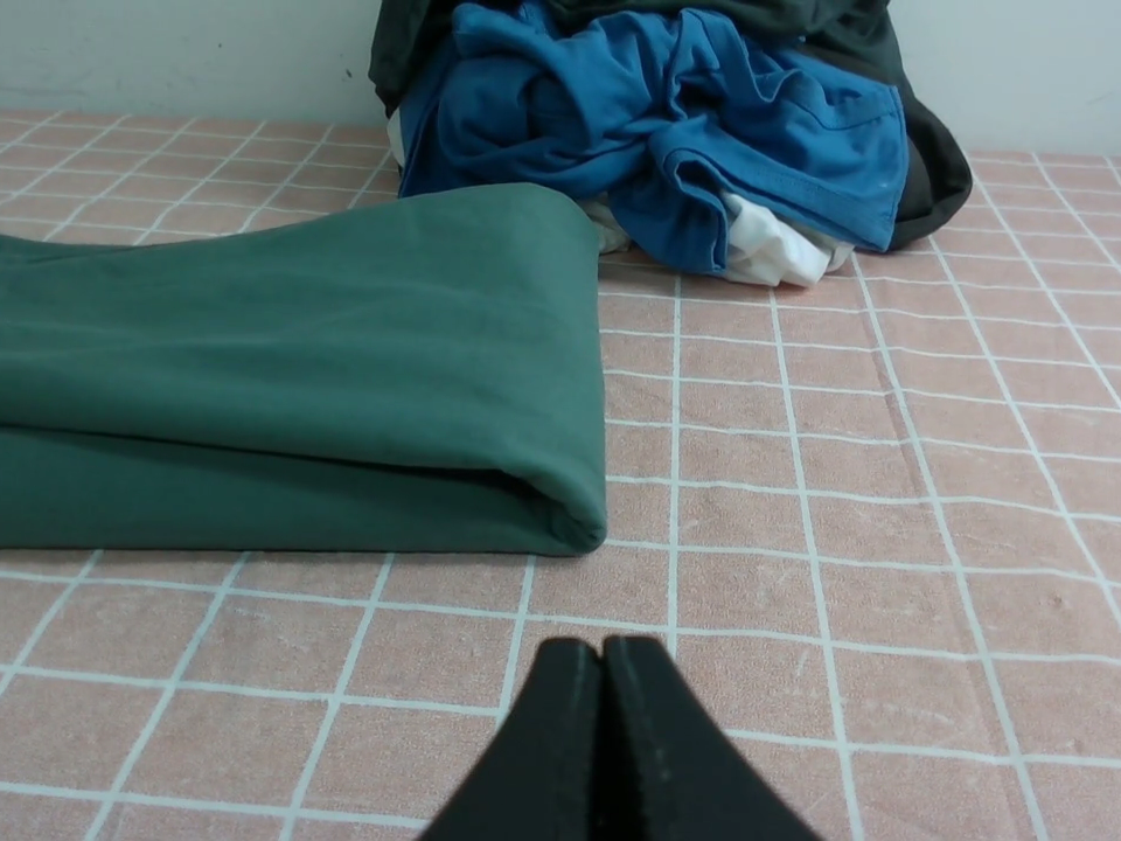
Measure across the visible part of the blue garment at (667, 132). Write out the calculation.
Actual size ~ 25.3 cm
Edges: (426, 68), (899, 195)
Size in pixels = sqrt((899 - 426)**2 + (195 - 68)**2) = 490 px
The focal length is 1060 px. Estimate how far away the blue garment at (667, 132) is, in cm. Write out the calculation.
Depth = focal length * actual size / size in pixels = 1060 * 25.3 / 490 = 54.7 cm
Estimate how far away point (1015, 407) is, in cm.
44.9
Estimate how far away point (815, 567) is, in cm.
36.0
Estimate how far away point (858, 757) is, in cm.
29.3
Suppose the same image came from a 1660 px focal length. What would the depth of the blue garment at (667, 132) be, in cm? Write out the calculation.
Depth = focal length * actual size / size in pixels = 1660 * 25.3 / 490 = 85.7 cm
